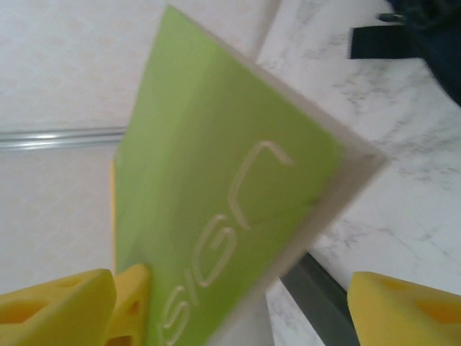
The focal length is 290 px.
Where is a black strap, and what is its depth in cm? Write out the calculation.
Position in the image: (378, 40)
Opposite edges: (383, 25), (383, 58)
Apparent size = 58 - 25 = 33 px
Actual size ≈ 2.4 cm
Distance from the camera = focal length × actual size / apparent size = 290 × 2.4 / 33 = 21.1 cm
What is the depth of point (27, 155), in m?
0.660
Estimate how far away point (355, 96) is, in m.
0.283
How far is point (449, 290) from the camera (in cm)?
20.6
